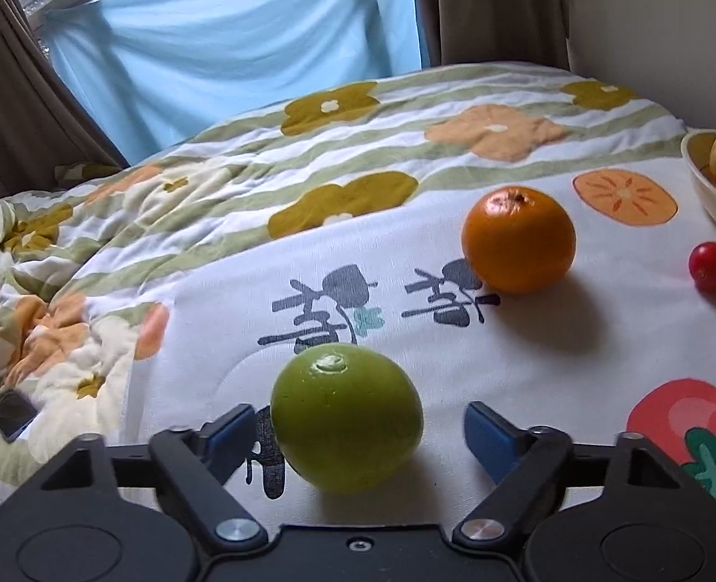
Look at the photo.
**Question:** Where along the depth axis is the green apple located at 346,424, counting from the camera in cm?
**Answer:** roughly 12.2 cm

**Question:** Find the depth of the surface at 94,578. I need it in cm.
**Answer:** roughly 4.0 cm

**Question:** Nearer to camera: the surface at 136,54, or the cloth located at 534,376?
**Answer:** the cloth located at 534,376

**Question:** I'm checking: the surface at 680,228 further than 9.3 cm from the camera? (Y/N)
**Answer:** Y

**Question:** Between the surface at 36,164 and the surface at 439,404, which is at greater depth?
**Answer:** the surface at 36,164

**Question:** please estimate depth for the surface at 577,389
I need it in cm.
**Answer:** roughly 16.3 cm

